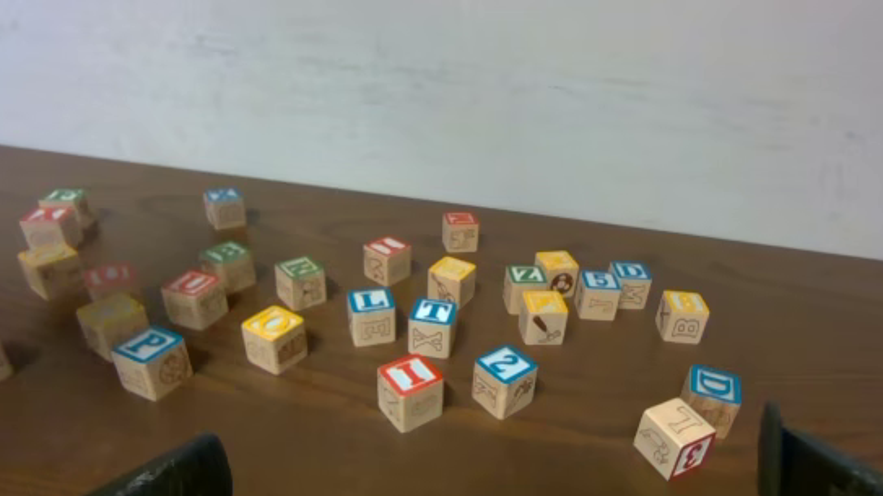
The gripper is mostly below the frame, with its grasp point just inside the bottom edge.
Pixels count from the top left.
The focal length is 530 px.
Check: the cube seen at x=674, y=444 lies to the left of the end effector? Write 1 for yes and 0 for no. 0
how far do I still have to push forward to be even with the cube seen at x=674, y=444 16.0 centimetres
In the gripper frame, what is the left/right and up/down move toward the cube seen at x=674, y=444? right by 10.2 centimetres, down by 12.8 centimetres
